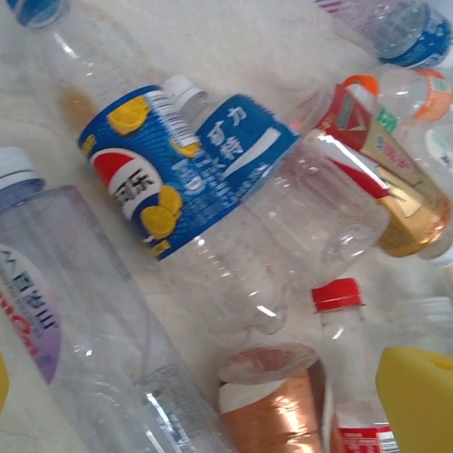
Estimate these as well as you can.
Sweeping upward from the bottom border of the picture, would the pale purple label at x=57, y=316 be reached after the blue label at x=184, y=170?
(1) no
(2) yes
1
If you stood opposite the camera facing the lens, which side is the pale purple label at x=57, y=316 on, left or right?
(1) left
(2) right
2
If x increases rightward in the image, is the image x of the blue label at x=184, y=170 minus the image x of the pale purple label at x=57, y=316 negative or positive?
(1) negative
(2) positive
2
